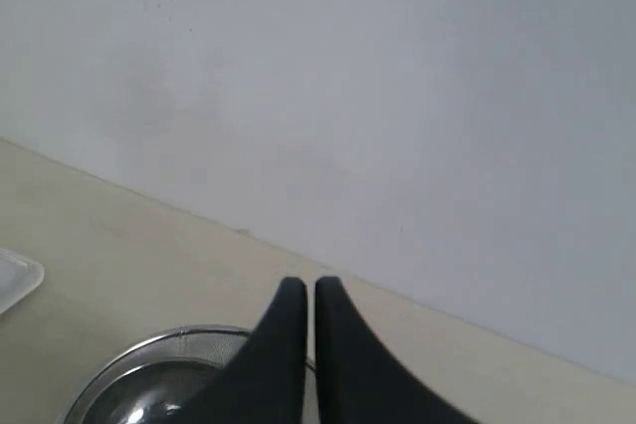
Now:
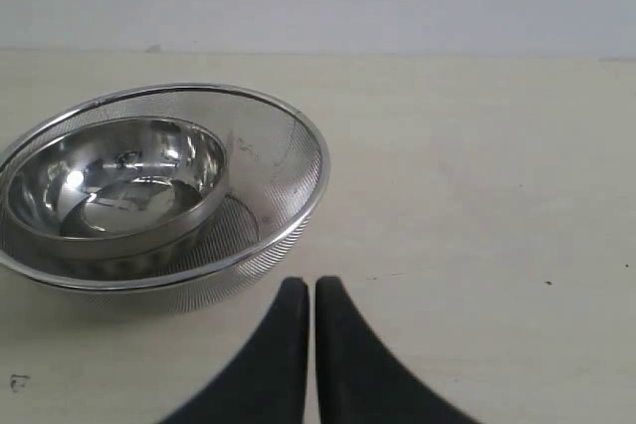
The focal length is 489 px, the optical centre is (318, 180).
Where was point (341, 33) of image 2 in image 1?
[410, 282]
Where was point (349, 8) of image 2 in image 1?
[424, 265]
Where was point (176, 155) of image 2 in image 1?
hidden
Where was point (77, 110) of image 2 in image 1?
[161, 337]
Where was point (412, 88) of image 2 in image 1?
[462, 370]
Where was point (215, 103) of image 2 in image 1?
hidden
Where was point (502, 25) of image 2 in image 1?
[564, 332]
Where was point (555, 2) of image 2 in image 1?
[621, 332]
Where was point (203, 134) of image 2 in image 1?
hidden
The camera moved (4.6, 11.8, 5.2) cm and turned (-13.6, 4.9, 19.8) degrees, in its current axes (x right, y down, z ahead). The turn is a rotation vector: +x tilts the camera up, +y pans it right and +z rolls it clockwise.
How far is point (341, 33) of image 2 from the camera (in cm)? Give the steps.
In image 1: (410, 282)
Lens distortion: small
Without the rotation = (410, 282) rotated by (13.6, -4.9, -19.8) degrees = (376, 137)
Parallax in y = 137 - 33 = 104 px
Pixels from centre = 137 - 180 = -43 px
Depth = (focal length · move down - pixels from centre · move ahead) / parallax = (489 · 11.8 - (-43) · 5.2) / 104 = (5770.2 - (-223.6)) / 104 = 5993.8 / 104 = 57.6 cm
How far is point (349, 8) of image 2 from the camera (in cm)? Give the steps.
In image 1: (424, 265)
Lens distortion: small
Without the rotation = (424, 265) rotated by (13.6, -4.9, -19.8) degrees = (383, 117)
Parallax in y = 117 - 8 = 109 px
Pixels from centre = 117 - 180 = -63 px
Depth = (focal length · move down - pixels from centre · move ahead) / parallax = (489 · 11.8 - (-63) · 5.2) / 109 = (5770.2 - (-327.6)) / 109 = 6097.8 / 109 = 55.9 cm
